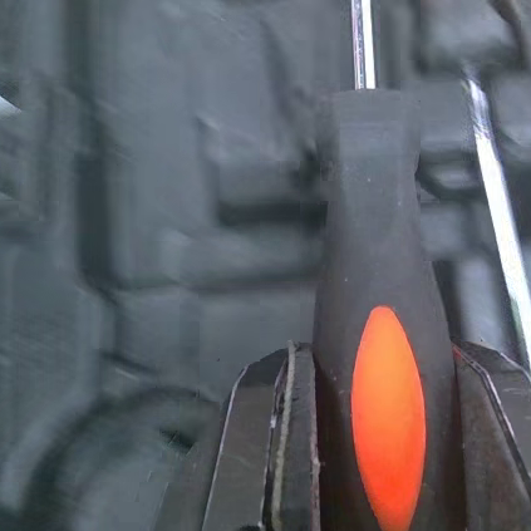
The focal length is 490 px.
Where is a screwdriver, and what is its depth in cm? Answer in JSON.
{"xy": [387, 416], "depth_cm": 7.0}
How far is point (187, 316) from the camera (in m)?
0.116
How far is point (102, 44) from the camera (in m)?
0.144
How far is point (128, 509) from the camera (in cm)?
10.9
